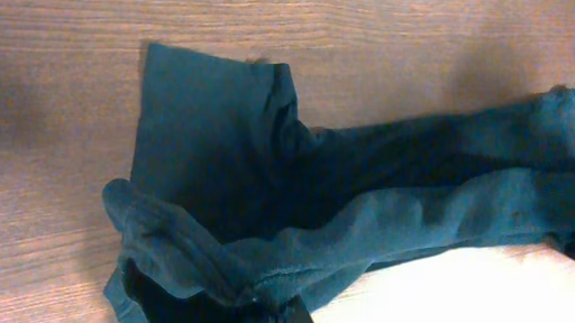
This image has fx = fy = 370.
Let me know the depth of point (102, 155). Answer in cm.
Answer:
27.7
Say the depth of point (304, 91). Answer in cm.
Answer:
34.2
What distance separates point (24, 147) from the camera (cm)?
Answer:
26.1
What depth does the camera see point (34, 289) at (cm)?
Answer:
24.9
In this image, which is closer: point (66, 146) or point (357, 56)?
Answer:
point (66, 146)
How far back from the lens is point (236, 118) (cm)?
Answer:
31.5
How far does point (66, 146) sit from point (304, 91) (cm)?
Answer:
20.3
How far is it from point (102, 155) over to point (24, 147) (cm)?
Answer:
5.3
